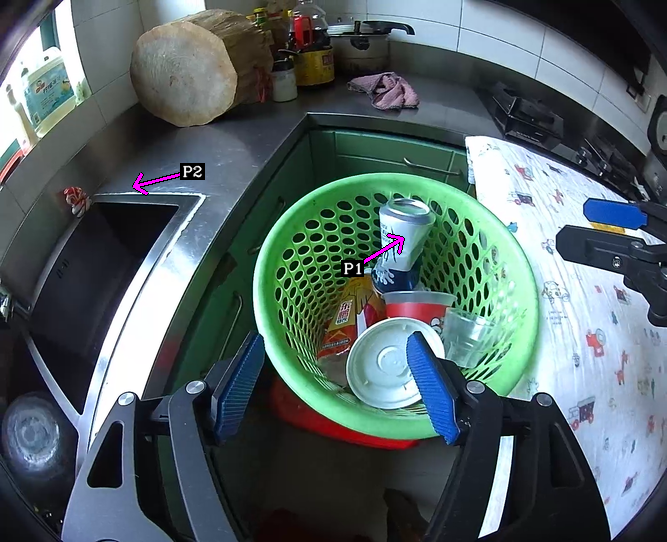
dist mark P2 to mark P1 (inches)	20
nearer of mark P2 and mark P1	mark P1
